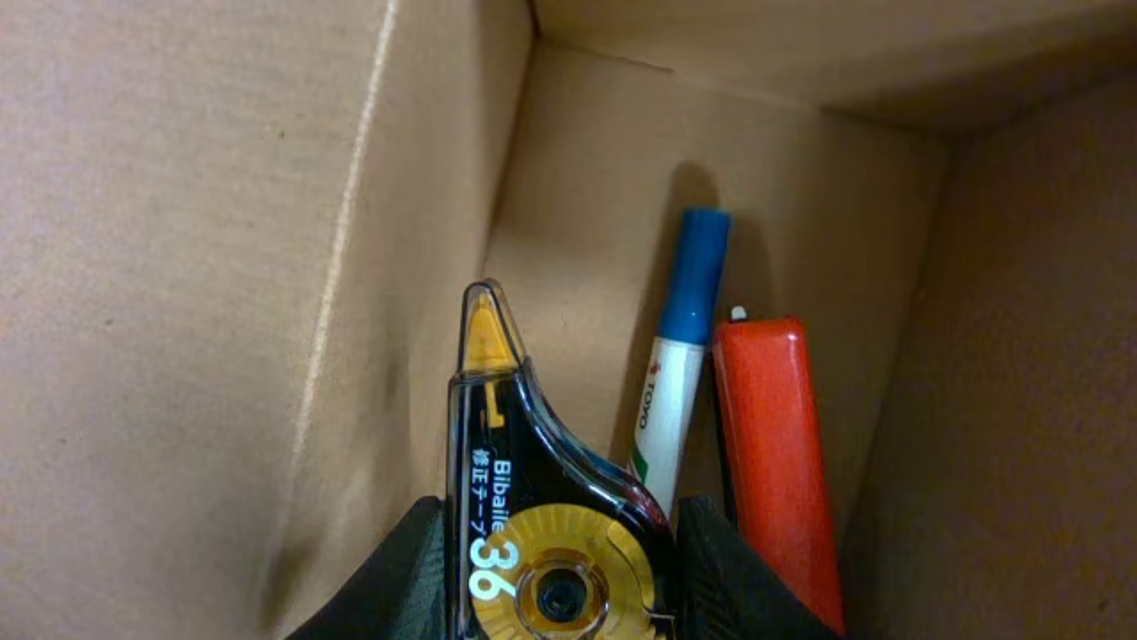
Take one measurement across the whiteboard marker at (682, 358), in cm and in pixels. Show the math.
True size ~ 1.4 cm
Opposite edges: (653, 352), (703, 363)
Size in pixels = sqrt((703 - 653)**2 + (363 - 352)**2) = 51 px
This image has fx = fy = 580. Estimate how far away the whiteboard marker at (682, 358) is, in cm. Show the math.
Distance = focal length * true size / size in pixels = 580 * 1.4 / 51 = 15.9 cm
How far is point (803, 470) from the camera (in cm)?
14.4
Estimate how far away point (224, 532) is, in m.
0.085
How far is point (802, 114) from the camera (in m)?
0.170
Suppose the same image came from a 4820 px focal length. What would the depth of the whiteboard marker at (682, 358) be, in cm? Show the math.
Distance = focal length * true size / size in pixels = 4820 * 1.4 / 51 = 132.3 cm
